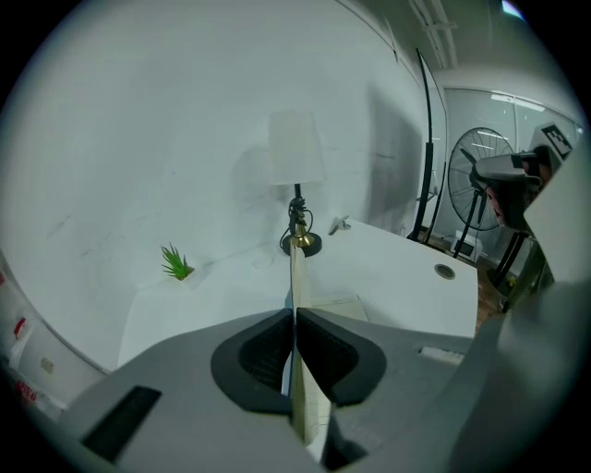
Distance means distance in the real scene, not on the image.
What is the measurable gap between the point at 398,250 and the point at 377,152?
2.180ft

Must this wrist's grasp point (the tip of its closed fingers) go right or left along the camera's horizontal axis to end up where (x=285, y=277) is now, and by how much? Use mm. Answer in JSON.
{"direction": "left", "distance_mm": 34}

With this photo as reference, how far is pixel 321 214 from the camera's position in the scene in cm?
62.0

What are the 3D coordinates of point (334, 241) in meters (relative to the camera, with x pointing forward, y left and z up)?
(0.480, -0.138, -0.021)

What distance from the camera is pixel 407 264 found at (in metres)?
0.332

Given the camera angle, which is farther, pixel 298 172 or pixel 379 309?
pixel 298 172

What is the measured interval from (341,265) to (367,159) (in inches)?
26.19

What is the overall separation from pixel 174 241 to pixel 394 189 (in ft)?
4.692

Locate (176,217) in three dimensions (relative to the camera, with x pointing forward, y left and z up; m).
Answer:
(0.319, 0.334, 0.051)

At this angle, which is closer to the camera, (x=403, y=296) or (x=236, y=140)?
(x=403, y=296)

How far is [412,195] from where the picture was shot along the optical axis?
1.372 m

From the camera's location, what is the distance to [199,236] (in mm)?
372

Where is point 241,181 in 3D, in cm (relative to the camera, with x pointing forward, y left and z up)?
(38.9, 16.4, 16.4)

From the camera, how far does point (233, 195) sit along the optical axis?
391 millimetres

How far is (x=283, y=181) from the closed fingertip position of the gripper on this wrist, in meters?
0.270

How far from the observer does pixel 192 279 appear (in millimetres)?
311

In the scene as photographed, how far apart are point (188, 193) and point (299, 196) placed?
1.025 ft

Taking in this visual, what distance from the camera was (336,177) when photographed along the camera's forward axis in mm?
595

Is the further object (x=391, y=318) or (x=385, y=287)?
(x=385, y=287)

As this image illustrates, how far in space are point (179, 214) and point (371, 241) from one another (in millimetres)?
616

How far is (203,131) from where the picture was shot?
279 millimetres

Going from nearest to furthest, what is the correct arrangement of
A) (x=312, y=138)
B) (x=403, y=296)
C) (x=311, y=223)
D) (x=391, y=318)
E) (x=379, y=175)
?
(x=391, y=318), (x=403, y=296), (x=312, y=138), (x=311, y=223), (x=379, y=175)

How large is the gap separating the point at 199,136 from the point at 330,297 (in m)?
0.516

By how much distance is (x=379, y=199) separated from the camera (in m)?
0.884

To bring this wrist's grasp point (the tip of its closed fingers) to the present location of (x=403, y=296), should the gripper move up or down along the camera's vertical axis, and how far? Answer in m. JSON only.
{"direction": "down", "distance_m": 0.081}

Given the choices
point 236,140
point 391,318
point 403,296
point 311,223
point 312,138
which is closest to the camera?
point 391,318

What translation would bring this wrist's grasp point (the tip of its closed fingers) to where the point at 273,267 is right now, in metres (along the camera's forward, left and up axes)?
(0.277, 0.071, -0.037)
